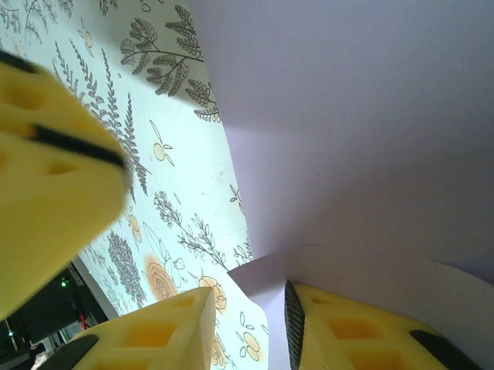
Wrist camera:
the paper at (438, 294) lateral displacement from the jaws: Right 1.5 inches
the paper at (438, 294) vert. offset from the gripper axis, wrist cam: Up 1.0 inches
the paper at (438, 294) range from camera: 2.4 inches
